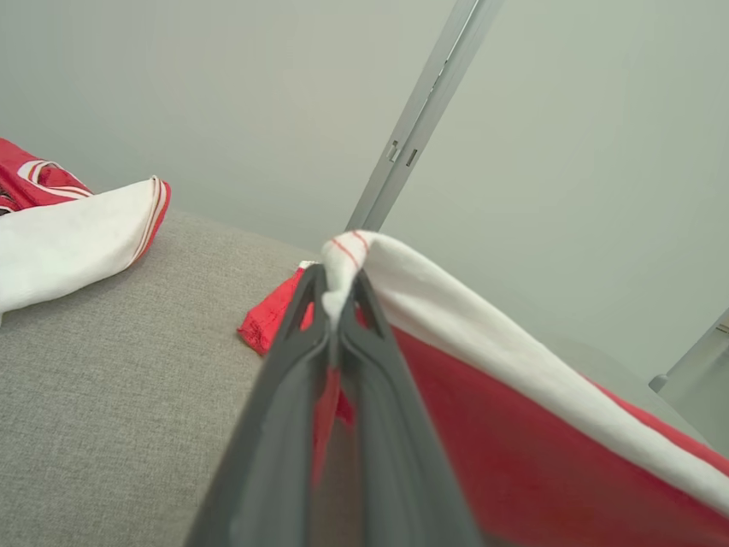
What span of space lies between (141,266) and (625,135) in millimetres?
867

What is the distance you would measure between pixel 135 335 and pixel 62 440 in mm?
81

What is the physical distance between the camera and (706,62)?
0.750 metres

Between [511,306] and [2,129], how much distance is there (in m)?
1.004

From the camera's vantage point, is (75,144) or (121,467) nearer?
(121,467)

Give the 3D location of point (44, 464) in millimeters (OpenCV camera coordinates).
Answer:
(-144, 87, 175)

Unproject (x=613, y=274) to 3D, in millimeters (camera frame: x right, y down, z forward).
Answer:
(553, 1, 981)

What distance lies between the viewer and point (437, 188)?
2.579ft

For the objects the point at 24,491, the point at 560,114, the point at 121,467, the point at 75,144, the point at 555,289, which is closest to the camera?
the point at 24,491

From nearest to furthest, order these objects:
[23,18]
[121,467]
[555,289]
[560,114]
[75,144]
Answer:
[121,467] < [23,18] < [75,144] < [560,114] < [555,289]

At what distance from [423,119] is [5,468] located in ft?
2.317

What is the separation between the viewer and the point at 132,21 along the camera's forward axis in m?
0.523

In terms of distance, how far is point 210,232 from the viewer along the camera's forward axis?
41.3 centimetres

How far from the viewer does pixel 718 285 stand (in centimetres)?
104.5

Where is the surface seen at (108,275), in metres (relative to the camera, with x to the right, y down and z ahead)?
(-0.173, 0.002, 0.265)

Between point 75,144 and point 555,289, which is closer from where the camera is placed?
point 75,144

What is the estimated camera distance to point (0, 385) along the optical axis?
19.0 centimetres

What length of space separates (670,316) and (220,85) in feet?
3.721

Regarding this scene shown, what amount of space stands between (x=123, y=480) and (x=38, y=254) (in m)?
0.145

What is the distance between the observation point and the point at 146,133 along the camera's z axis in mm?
602

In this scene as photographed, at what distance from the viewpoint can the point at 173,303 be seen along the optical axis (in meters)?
0.295

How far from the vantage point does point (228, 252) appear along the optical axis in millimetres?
393
